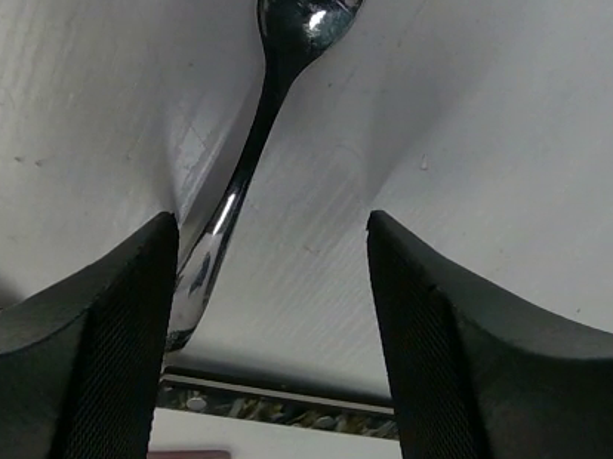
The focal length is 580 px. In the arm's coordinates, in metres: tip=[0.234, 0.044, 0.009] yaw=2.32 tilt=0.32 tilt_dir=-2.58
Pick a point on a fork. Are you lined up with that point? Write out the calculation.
Fork: pixel (313, 3)
Spot straight below the gripper: (273, 201)
Gap right in the image ≈ 0.009 m
Gap up in the image ≈ 0.054 m
Image right, in the arm's axes = (cos(yaw), sin(yaw)) = (cos(2.32), sin(2.32)) = (-0.681, 0.732)
Image up, in the arm's axes = (-sin(yaw), cos(yaw)) = (-0.732, -0.681)
Move = gap right × image right + gap up × image up = 0.009 × (-0.681, 0.732) + 0.054 × (-0.732, -0.681) = (-0.046, -0.030) m
New position = tip + move = (0.234, 0.044) + (-0.046, -0.030) = (0.188, 0.014) m
Length of the move = √((-0.046)² + (-0.030)²) = 0.055 m
Lined up (within 0.02 m)? 0.055 ≥ 0.02, so no
